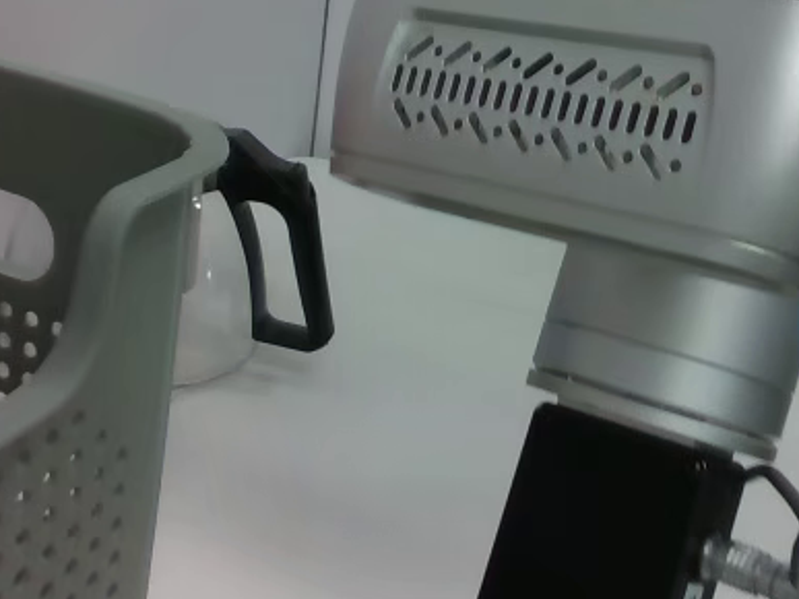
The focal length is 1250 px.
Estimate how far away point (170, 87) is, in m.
0.79
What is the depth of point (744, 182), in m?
0.24
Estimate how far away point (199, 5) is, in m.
0.80
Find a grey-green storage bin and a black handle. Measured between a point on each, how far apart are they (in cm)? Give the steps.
Grey-green storage bin: pixel (42, 529), depth ≈ 28.6 cm
Black handle: pixel (252, 176), depth ≈ 58.0 cm
Difference in the image plane ≈ 9.7 cm
Depth difference = 58.0 − 28.6 = 29.4 cm
Total distance = √(difference in the image plane² + depth difference²) = √(9.7² + 29.4²) = 31.0 cm
